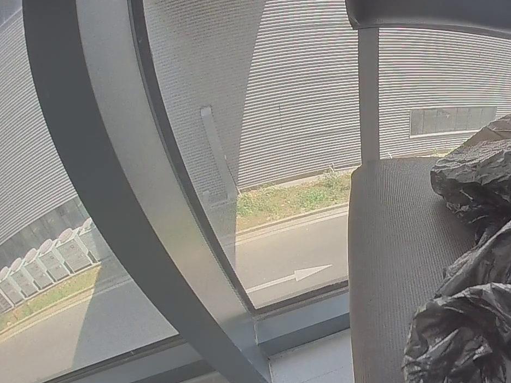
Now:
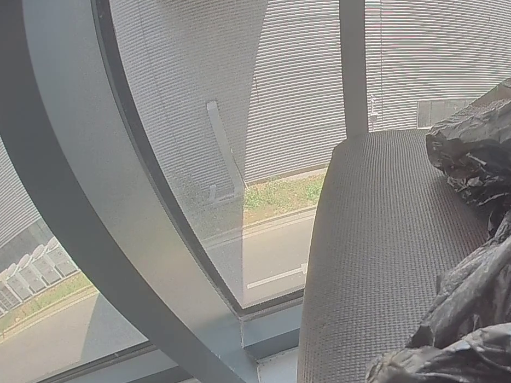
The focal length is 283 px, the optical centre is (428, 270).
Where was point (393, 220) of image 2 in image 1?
[409, 232]
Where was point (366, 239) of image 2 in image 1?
[391, 246]
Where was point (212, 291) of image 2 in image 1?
[230, 291]
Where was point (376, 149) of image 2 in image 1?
[389, 175]
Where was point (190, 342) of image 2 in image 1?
[217, 336]
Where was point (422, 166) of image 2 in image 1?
[427, 192]
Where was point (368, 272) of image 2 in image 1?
[395, 267]
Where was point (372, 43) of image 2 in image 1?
[384, 85]
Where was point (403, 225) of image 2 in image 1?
[416, 236]
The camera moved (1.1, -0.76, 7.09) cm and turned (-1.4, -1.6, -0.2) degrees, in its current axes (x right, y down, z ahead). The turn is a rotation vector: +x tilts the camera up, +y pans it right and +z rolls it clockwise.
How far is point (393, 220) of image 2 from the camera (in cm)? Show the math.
Same point in image 1: (409, 232)
Lens distortion: small
With the camera's turn undone = (409, 232) rotated by (1.4, 1.6, 0.2) degrees = (417, 225)
Shift in x = 417 - 393 = 24 px
Pixels from centre = 417 - 428 = -11 px
Depth = (focal length * move right - pixels from centre * move ahead) / shift = (283 * 1.1 - (-11) * 7.09) / 24 = (311.3 - (-77.99)) / 24 = 389.29 / 24 = 16.2 cm
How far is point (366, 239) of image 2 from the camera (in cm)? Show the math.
Same point in image 1: (391, 246)
Lens distortion: small
With the camera's turn undone = (391, 246) rotated by (1.4, 1.6, 0.2) degrees = (399, 239)
Shift in x = 399 - 366 = 33 px
Pixels from centre = 399 - 428 = -29 px
Depth = (focal length * move right - pixels from centre * move ahead) / shift = (283 * 1.1 - (-29) * 7.09) / 33 = (311.3 - (-205.61)) / 33 = 516.91 / 33 = 15.7 cm
